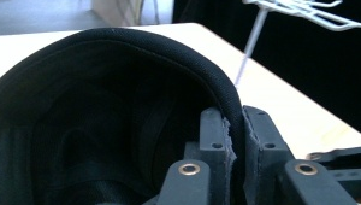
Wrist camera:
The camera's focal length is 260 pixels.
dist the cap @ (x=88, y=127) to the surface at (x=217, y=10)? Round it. About 106 cm
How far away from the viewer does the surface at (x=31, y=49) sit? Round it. About 46 cm
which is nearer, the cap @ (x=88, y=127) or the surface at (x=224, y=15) The cap @ (x=88, y=127)
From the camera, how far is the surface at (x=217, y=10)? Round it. About 114 cm
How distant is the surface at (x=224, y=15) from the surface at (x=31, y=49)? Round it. About 83 cm
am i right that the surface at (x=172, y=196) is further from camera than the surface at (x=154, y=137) No
